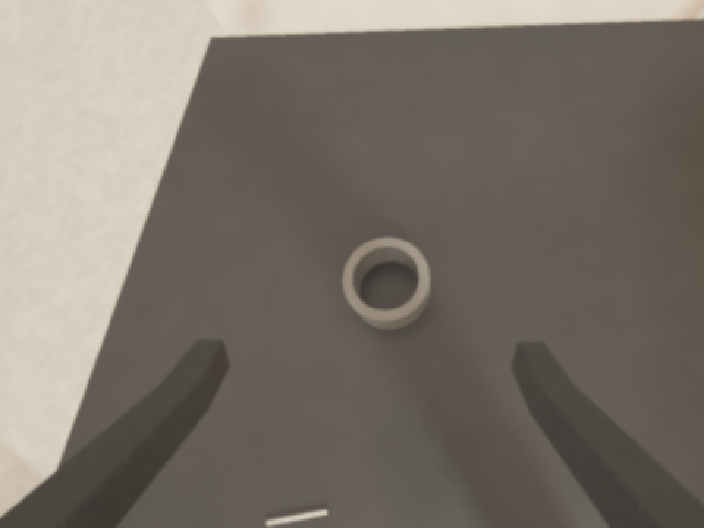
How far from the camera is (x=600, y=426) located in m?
0.081

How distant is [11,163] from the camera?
6.607 ft

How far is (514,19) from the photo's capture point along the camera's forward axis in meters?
0.616

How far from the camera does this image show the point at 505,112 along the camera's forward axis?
51.3 centimetres

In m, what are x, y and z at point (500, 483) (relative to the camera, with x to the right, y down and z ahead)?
(0.153, 0.223, 0.361)

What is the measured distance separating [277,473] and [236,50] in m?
0.663

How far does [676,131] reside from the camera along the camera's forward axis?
45.1 cm

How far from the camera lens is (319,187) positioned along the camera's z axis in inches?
20.88

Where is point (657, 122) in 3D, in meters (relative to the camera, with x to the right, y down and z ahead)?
(0.414, -0.191, 0.461)

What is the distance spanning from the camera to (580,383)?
376 millimetres

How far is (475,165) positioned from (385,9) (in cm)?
36.2

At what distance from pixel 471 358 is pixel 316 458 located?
20.4 centimetres

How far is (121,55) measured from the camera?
2.167m

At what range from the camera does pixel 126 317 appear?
51.7 cm

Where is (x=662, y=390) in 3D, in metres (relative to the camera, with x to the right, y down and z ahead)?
(0.326, 0.133, 0.357)
